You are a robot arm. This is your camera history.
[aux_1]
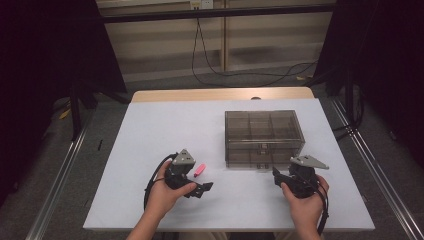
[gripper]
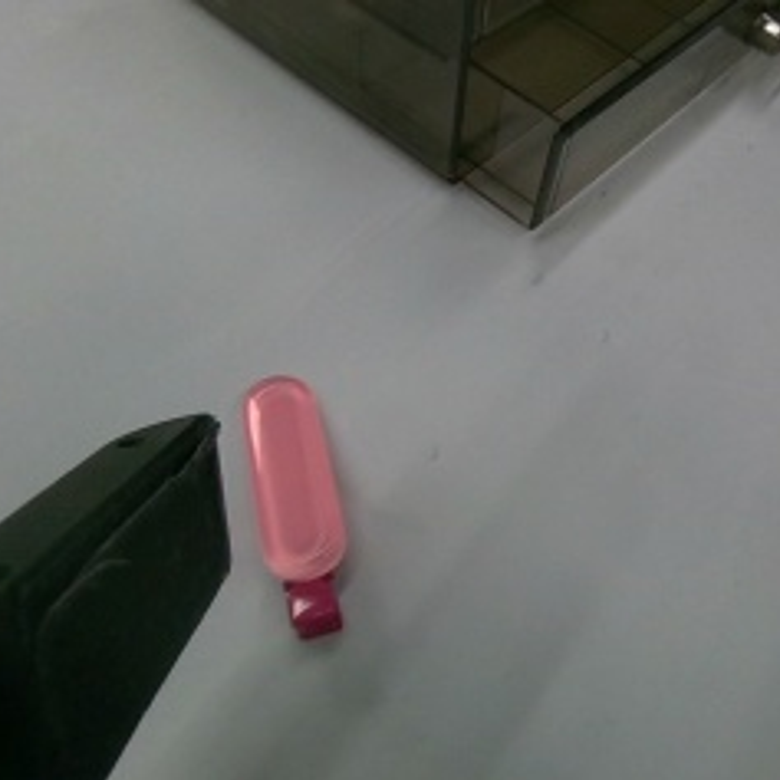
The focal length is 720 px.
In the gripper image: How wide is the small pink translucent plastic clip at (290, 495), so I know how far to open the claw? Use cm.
1.5 centimetres
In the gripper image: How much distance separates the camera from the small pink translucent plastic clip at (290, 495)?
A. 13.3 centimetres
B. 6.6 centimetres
A
